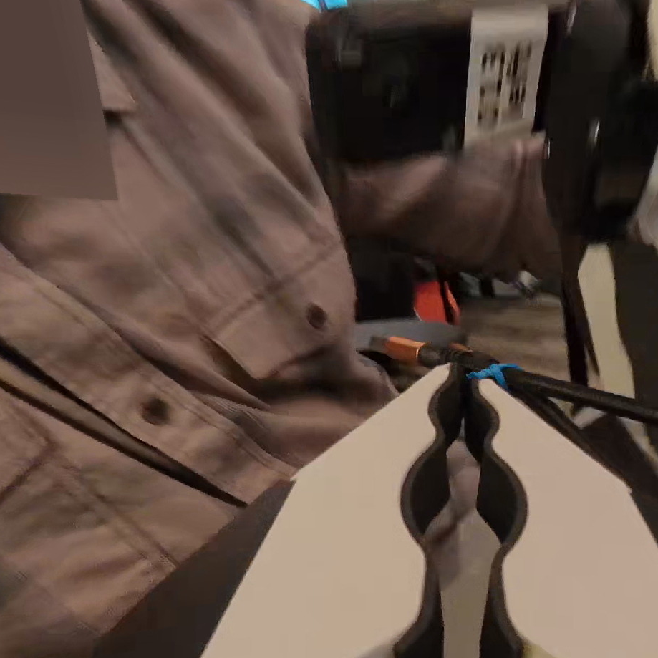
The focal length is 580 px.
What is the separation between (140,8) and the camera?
0.335 meters

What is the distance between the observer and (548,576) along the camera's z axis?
0.069 metres

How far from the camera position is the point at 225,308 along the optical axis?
32.0 centimetres

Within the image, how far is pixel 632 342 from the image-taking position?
6.00 inches

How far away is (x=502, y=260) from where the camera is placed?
452 mm

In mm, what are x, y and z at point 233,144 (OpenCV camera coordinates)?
(-42, -90, 342)

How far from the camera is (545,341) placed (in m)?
2.732

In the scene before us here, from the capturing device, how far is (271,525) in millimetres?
87

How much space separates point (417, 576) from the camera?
0.072 meters
